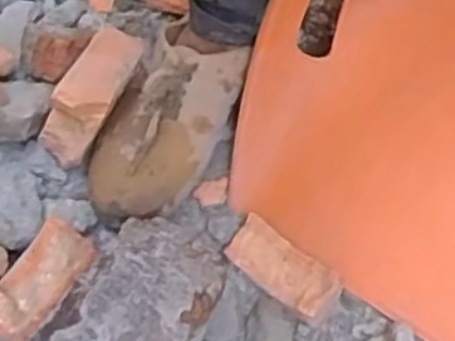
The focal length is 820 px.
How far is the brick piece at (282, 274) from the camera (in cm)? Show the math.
Edges: (234, 235), (332, 305)
Actual size ≈ 9.3 cm
Apparent size = √((332 − 234)² + (305 − 235)²) = 120 px
Distance from the camera = focal length × actual size ÷ apparent size = 820 × 9.3 ÷ 120 = 63.6 cm
